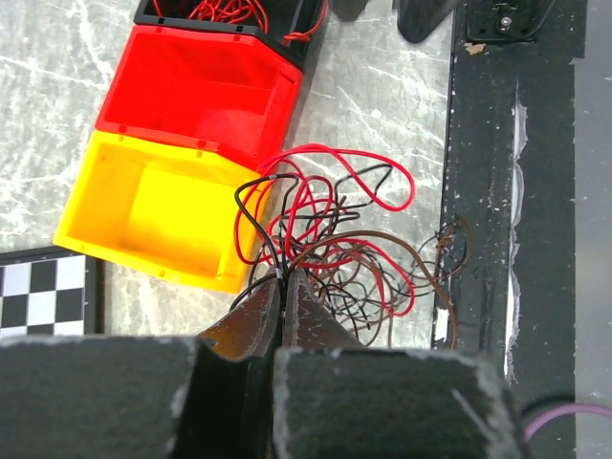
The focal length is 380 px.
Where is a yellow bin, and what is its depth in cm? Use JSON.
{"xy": [151, 207], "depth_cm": 43.2}
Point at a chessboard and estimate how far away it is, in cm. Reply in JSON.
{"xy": [50, 284], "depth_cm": 41.7}
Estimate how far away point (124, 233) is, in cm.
43.2
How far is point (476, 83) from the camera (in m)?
0.386
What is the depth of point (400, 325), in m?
0.359
